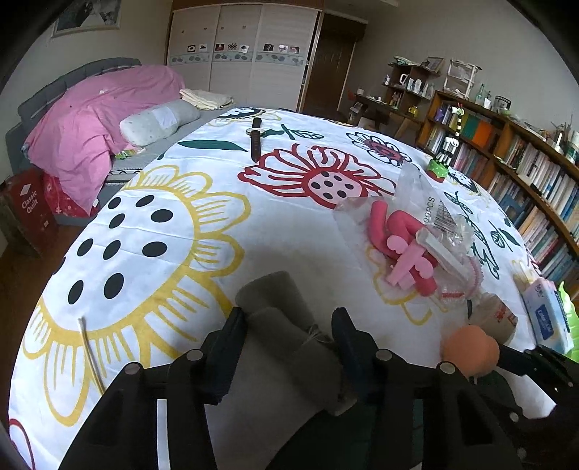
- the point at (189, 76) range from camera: 235 cm.
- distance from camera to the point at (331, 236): 18 cm.
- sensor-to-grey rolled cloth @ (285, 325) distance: 11 cm.
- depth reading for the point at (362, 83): 294 cm.
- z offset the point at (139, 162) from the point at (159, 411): 77 cm.
